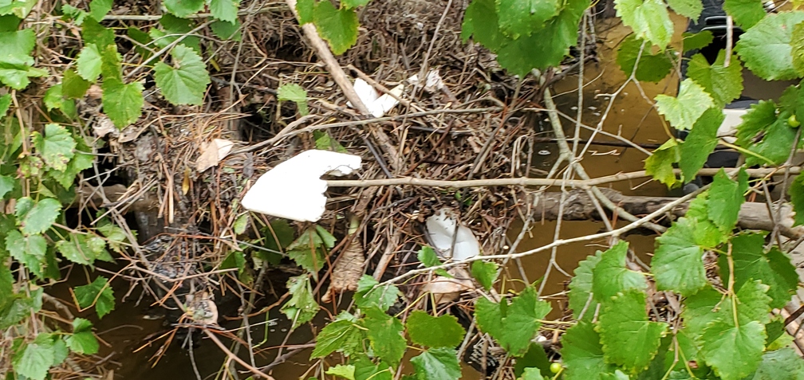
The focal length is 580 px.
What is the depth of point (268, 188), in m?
1.002
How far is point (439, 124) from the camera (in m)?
1.179
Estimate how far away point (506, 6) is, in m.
0.727
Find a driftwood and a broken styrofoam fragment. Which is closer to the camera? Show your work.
Driftwood: at (541, 207), depth ≈ 125.6 cm
Broken styrofoam fragment: at (298, 185), depth ≈ 100.4 cm
Comparison: 100.4 < 125.6
Closer: broken styrofoam fragment
